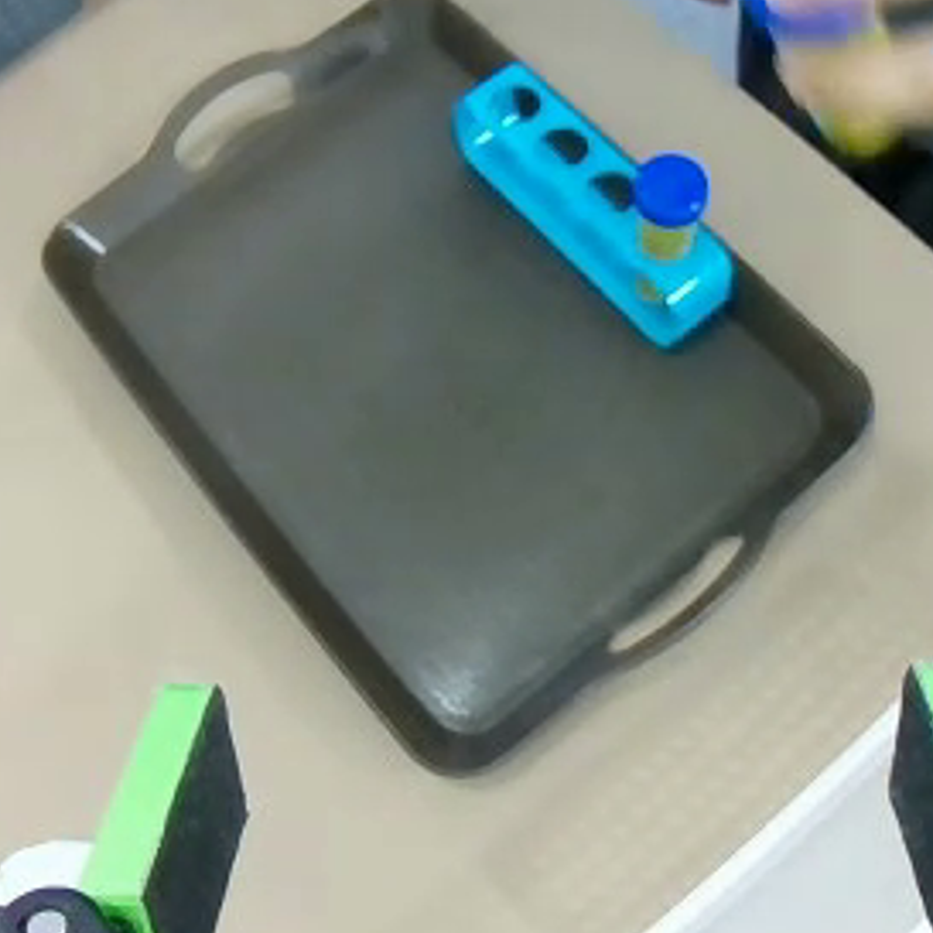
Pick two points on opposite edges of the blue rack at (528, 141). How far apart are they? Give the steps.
True size ≈ 17.6 cm
Edge pixels: (470, 93), (712, 315)
Size in pixels = sqrt((712 - 470)^2 + (315 - 93)^2) = 328 px
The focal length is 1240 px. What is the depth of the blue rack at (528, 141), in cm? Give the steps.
Distance from the camera = focal length * true size / size in pixels = 1240 * 17.6 / 328 = 66.5 cm
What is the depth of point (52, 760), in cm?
57.2
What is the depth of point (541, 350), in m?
0.646
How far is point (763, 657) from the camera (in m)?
0.575
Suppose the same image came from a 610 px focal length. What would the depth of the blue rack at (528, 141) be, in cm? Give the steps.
Distance from the camera = focal length * true size / size in pixels = 610 * 17.6 / 328 = 32.7 cm
